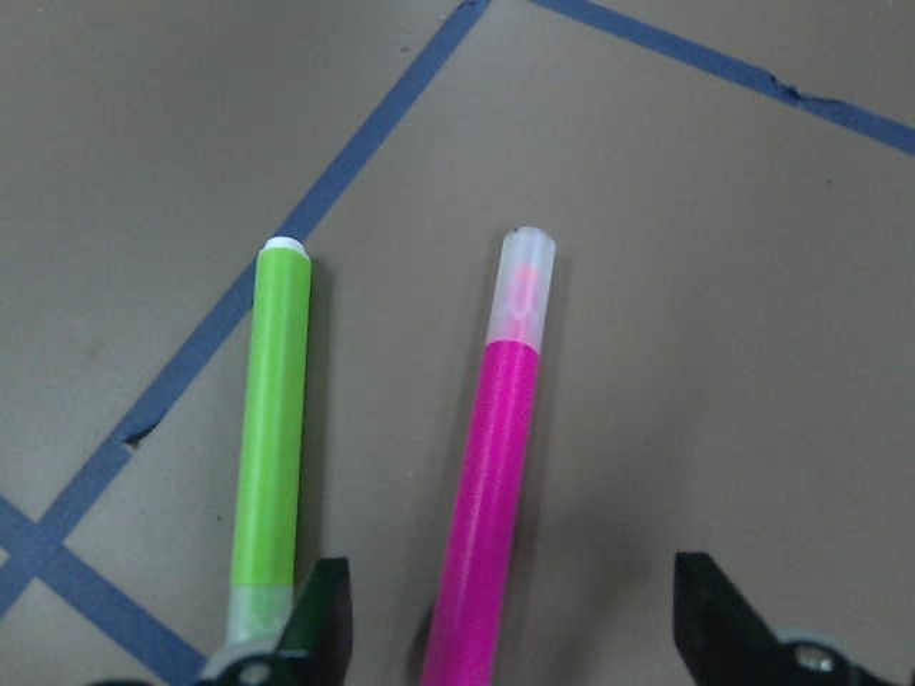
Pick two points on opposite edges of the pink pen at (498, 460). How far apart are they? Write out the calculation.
Actual size ≈ 1.6 cm
Opposite edges: (464, 454), (524, 465)
Size in pixels = √((524 - 464)² + (465 - 454)²) = 61 px
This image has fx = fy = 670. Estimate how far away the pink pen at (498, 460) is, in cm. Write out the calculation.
Distance = focal length · actual size / size in pixels = 670 · 1.6 / 61 = 17.6 cm
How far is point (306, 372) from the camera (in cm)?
19.6
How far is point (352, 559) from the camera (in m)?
0.176
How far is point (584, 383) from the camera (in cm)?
18.9
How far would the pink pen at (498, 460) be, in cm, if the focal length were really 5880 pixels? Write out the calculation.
Distance = focal length · actual size / size in pixels = 5880 · 1.6 / 61 = 154.2 cm
